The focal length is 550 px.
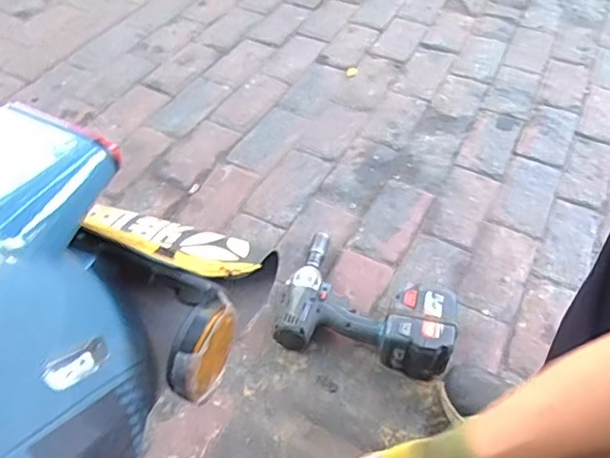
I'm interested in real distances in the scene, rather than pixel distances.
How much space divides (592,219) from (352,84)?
59.1 centimetres

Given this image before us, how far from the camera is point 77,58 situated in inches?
52.32

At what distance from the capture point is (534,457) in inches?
15.28

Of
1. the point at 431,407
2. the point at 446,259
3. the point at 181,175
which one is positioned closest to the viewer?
the point at 431,407

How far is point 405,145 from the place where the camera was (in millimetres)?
1157

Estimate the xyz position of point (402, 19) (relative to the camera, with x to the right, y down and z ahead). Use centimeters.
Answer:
(26.5, -56.7, 150.6)

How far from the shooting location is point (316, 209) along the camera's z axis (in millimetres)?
1033

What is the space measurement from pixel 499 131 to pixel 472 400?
66.9 centimetres

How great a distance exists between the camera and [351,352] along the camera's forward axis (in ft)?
2.70

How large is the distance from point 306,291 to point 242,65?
73.9 cm

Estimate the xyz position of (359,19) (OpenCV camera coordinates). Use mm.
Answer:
(145, -561, 1491)

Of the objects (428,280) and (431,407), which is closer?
(431,407)

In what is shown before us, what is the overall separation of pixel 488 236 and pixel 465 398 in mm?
363

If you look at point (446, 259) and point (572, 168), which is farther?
point (572, 168)

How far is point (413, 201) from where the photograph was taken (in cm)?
104.9

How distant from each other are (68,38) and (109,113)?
1.184ft

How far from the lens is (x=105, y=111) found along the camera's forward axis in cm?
121.0

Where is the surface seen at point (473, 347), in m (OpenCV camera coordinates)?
(0.256, 0.181, 0.845)

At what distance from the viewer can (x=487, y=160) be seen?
112.5 cm

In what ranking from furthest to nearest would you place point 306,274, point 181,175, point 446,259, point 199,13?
point 199,13 > point 181,175 > point 446,259 > point 306,274

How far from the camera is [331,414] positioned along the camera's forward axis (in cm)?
76.7

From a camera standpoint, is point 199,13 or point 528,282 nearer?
point 528,282

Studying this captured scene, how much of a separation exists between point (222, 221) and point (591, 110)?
2.771ft
